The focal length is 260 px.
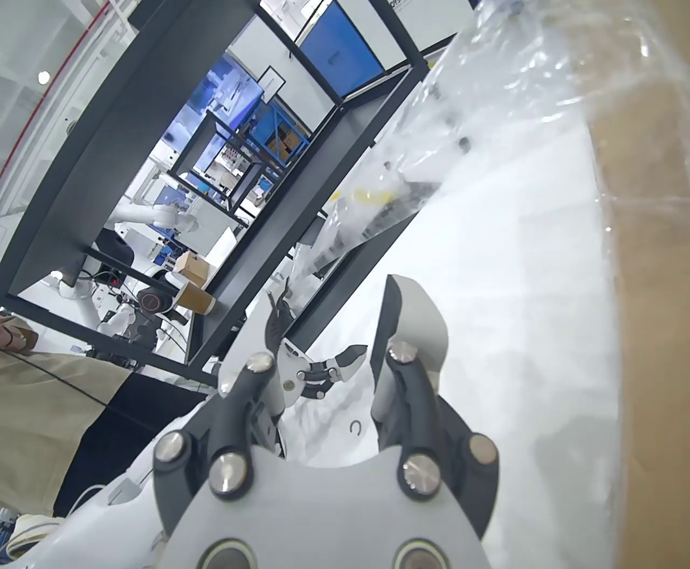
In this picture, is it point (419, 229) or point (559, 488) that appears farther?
point (419, 229)

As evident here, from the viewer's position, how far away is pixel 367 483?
0.200 feet

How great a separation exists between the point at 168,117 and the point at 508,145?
697 mm

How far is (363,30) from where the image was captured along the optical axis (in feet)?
8.100

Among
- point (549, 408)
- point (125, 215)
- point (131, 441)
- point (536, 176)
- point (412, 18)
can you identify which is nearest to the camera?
point (549, 408)

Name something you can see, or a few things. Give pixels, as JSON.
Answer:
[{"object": "small ring", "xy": [356, 426]}, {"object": "bag", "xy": [388, 198]}]

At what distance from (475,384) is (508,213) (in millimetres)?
210

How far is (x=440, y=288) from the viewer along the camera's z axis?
0.328 metres

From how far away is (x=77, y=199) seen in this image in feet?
1.371

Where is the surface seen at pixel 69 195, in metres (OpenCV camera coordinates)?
(-0.420, -0.139, 0.378)

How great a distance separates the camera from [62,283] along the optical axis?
1.095 metres

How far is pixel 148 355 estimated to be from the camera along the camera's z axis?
46.5cm

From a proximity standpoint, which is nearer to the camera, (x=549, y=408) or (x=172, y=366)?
(x=549, y=408)

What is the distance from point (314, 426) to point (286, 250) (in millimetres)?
303

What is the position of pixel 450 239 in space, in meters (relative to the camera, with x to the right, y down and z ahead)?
(0.156, -0.060, 0.357)

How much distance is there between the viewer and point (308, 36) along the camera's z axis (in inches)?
118.57

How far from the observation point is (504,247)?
29.3cm

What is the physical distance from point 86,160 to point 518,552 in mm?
660
